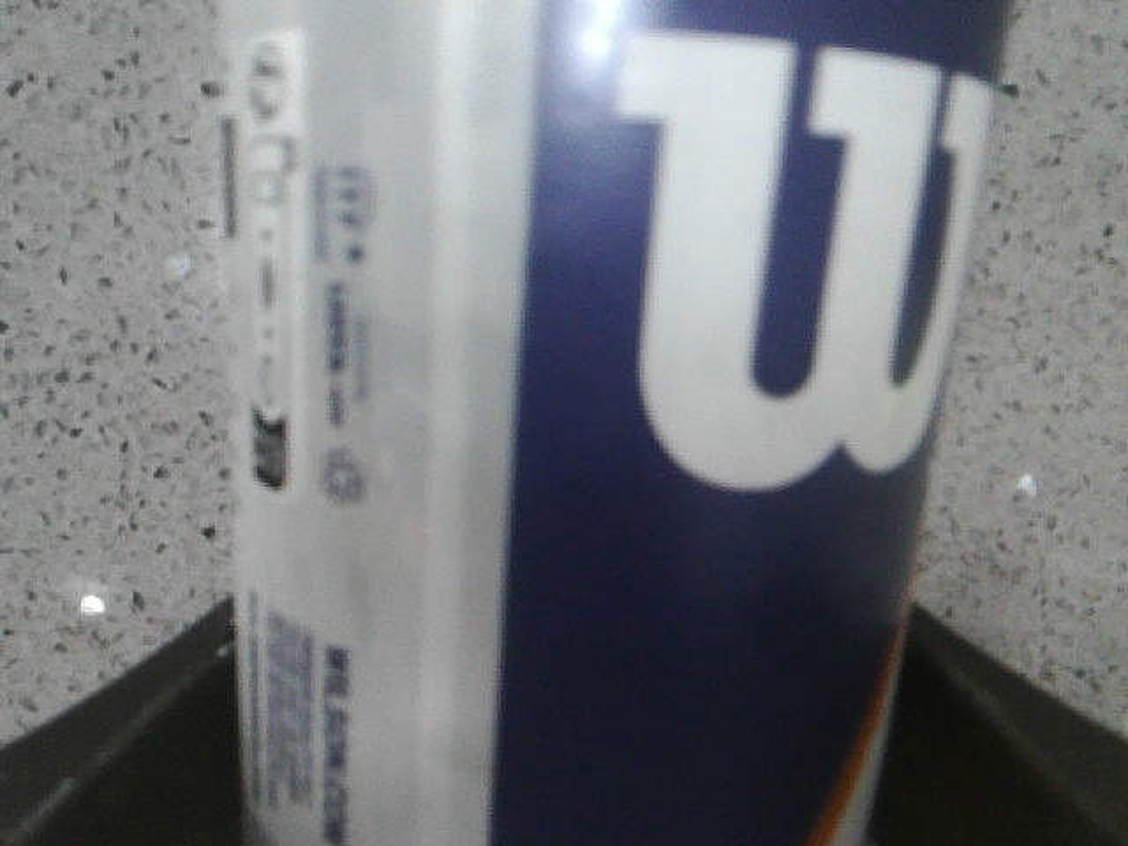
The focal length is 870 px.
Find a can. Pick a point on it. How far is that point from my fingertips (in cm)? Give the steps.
Where the fingertips would meet: pixel (580, 640), depth ≈ 11.7 cm
Can: pixel (596, 274), depth ≈ 6.0 cm
Forward = object depth - fingertip depth = 6.0 - 11.7 = -5.7 cm
Right of the fingertips ≈ 0.0 cm
Down from the fingertips ≈ -4.1 cm
Straight-line distance = sqrt(forward^2 + right^2 + down^2) = sqrt((-5.7)^2 + 0.0^2 + (-4.1)^2) = 7.0 cm
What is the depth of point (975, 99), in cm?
6.9
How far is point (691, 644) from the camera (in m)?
0.067
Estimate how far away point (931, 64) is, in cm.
6.4
